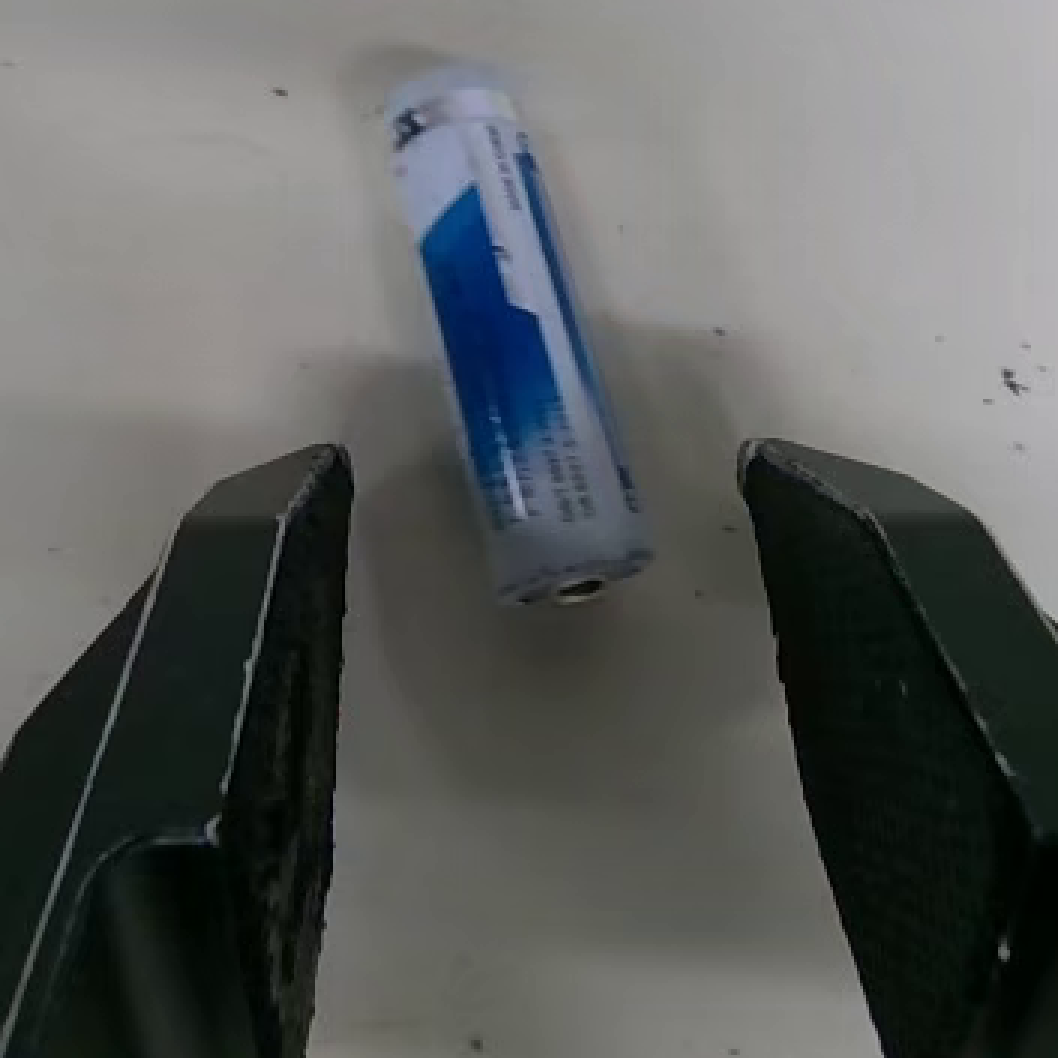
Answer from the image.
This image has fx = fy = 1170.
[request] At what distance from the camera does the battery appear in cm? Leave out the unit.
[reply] 10.0
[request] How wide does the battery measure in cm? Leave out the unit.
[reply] 1.2
